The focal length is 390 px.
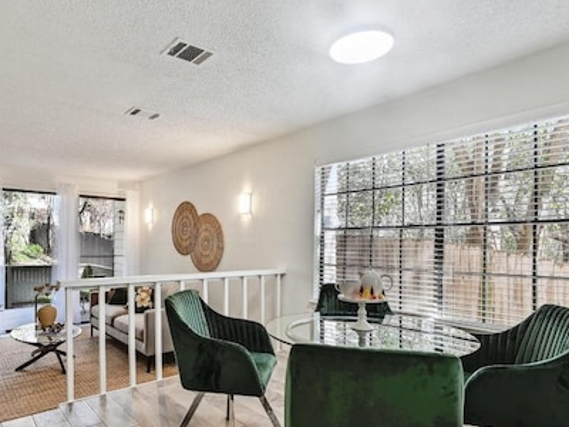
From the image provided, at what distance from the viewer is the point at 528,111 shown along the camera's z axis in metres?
2.68

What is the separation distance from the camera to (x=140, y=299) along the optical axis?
187 inches

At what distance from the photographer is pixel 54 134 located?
12.7 ft

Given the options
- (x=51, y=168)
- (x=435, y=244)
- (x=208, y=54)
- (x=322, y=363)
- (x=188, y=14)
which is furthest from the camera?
(x=51, y=168)

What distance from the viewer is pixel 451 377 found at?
3.84ft

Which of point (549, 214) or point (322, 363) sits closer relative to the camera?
point (322, 363)

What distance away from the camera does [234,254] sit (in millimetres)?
4696

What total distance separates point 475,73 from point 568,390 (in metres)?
2.12

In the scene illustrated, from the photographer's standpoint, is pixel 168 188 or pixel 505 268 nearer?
pixel 505 268

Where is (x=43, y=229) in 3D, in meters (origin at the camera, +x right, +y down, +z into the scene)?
(-3.92, 0.27, 5.76)

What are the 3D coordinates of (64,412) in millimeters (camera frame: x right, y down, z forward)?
(-1436, 1297, 2257)

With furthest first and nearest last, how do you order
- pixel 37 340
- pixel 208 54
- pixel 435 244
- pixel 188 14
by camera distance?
pixel 37 340 → pixel 435 244 → pixel 208 54 → pixel 188 14

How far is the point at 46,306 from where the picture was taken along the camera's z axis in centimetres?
387

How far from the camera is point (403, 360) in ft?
3.79

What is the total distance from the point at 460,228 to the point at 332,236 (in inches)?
44.9

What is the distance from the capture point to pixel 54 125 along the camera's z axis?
142 inches

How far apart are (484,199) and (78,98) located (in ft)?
10.2

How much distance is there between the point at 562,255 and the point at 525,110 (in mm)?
924

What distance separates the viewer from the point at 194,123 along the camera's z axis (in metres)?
3.72

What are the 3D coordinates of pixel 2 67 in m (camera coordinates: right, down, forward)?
(-1.89, -0.97, 2.41)

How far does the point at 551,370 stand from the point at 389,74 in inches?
80.9

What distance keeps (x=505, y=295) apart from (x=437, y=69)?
5.14 ft

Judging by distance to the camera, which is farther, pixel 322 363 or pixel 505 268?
pixel 505 268
